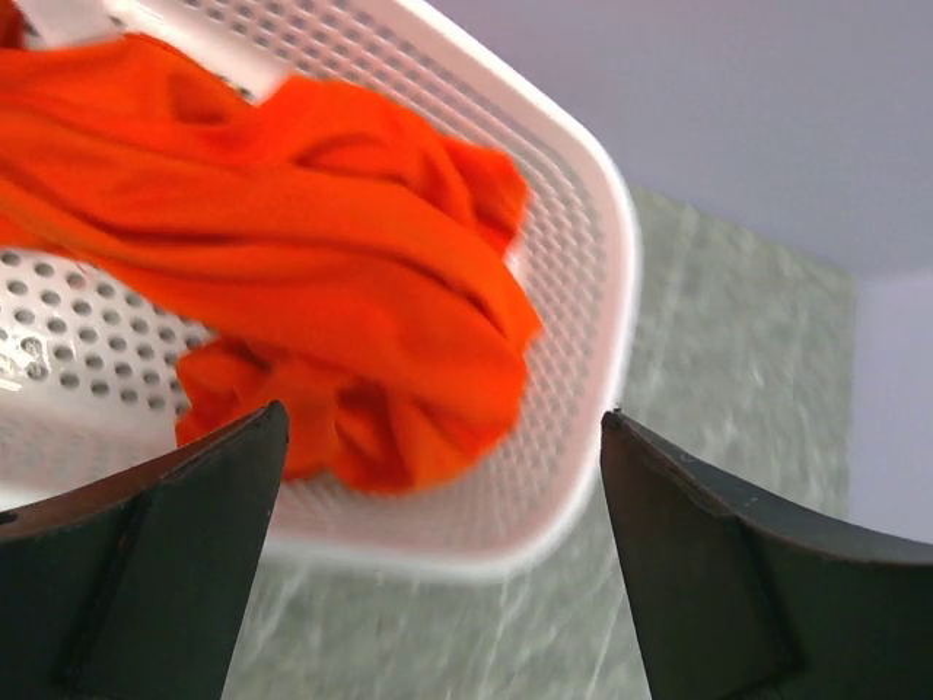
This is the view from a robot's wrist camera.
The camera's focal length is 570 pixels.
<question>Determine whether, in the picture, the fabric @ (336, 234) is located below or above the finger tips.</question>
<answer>Above.</answer>
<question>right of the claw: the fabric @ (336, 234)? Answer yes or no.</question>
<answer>No.</answer>
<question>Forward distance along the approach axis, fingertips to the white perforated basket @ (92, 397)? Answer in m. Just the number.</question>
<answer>0.063</answer>
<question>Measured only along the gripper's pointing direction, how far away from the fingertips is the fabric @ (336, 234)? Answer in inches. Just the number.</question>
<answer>4.4</answer>
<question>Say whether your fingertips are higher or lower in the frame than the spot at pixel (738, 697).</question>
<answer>Higher.</answer>
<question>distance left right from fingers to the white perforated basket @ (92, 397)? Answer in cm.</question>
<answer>left 16.2</answer>
